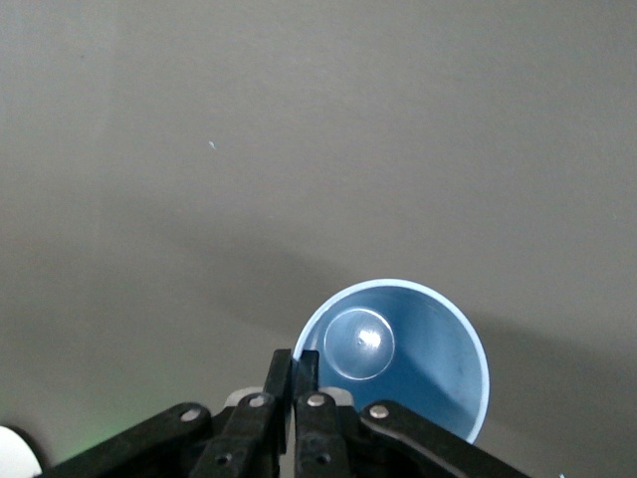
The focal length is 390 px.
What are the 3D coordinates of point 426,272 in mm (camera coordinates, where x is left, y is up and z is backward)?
(-86, -24, -316)

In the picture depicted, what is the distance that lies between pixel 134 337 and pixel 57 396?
0.174 m

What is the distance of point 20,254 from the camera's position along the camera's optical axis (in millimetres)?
493

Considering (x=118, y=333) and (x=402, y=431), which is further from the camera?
(x=118, y=333)

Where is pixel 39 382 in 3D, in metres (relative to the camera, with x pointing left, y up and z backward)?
(0.378, -0.187, -0.511)

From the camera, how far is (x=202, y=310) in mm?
401

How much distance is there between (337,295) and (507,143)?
20.6cm

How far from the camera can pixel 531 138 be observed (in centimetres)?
27.8

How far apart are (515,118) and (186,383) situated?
0.405 meters

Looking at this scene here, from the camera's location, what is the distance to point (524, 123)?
0.913ft

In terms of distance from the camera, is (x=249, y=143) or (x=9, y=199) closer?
(x=249, y=143)

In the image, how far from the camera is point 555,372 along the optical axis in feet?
0.953

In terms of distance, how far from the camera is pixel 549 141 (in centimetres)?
27.4

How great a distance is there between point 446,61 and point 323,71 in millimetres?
99

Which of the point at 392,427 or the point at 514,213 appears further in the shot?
the point at 514,213

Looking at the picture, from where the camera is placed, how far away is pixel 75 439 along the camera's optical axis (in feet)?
1.636

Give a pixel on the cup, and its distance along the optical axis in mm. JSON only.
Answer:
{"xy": [398, 354], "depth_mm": 220}

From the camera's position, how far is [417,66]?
0.299 metres
